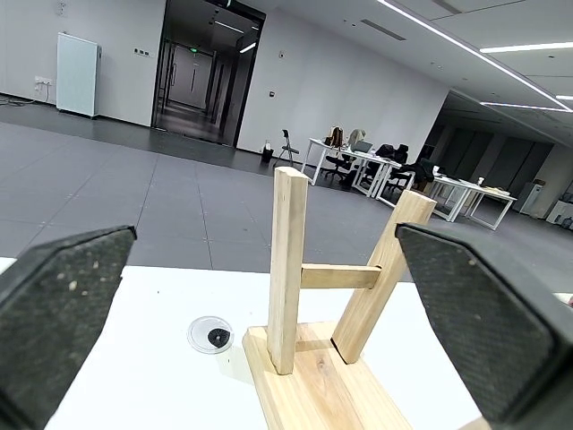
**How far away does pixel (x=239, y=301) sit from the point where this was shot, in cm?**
Roughly 40.2 cm from the viewpoint.

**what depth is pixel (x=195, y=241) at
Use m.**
1.867 m or so.

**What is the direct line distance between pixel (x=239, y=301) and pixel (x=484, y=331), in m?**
Approximately 0.370 m.

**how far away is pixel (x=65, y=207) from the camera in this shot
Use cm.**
About 181.8 cm from the camera.

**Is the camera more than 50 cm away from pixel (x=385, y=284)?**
No.

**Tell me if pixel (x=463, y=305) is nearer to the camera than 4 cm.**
No.

